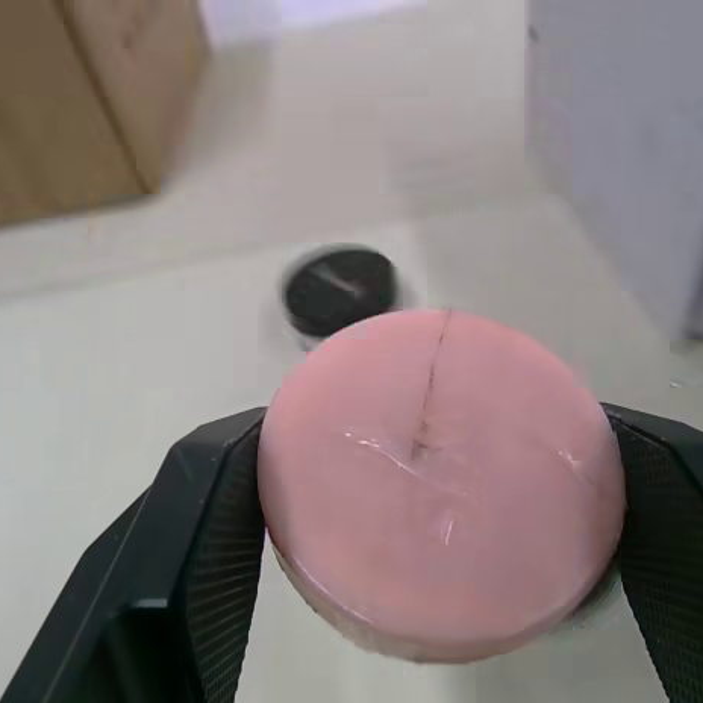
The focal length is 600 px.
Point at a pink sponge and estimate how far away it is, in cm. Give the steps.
Pixel: (441, 476)
Edge pixels: (259, 486), (623, 486)
Size in pixels = 623 − 259 = 364 px
True size ≈ 5.0 cm
Distance = focal length × true size / size in pixels = 600 × 5.0 / 364 = 8.2 cm
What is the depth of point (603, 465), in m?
0.08
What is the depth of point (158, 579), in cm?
5.8
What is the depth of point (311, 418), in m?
0.08
